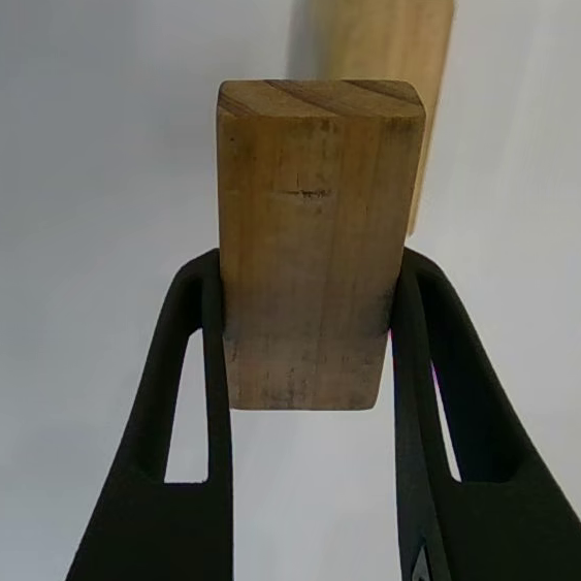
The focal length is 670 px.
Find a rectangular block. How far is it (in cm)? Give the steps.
Location: (310, 234)
Opposite edges: (219, 245), (404, 245)
Span in the image = 404 − 219 = 185 px
Actual span ≈ 3.3 cm
Distance = focal length × actual span ÷ span in the image = 670 × 3.3 ÷ 185 = 12.0 cm
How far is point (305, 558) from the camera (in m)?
0.305
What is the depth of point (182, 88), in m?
0.220
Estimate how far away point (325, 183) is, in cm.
11.1
